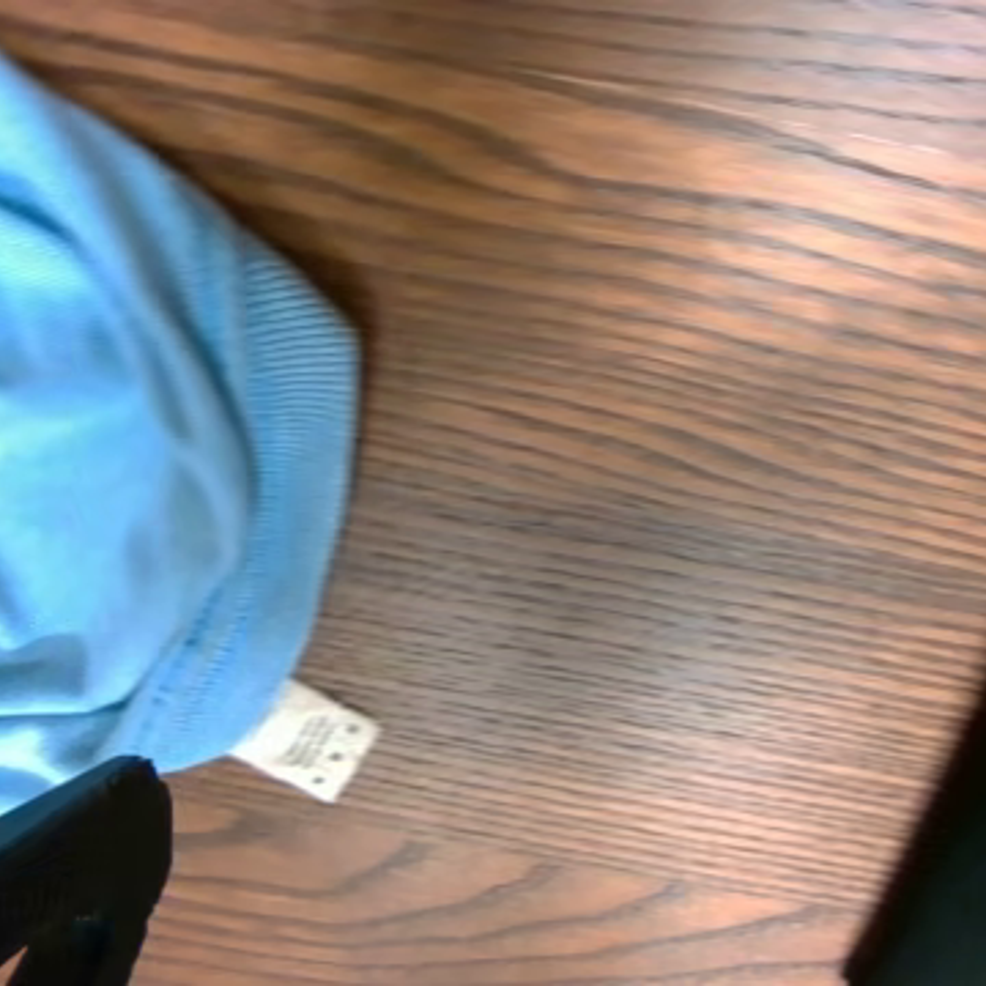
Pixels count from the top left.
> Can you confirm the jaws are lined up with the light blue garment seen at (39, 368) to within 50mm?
No.
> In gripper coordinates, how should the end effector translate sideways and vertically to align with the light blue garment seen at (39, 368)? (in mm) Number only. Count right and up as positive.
-98, 24
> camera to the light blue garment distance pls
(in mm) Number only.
156
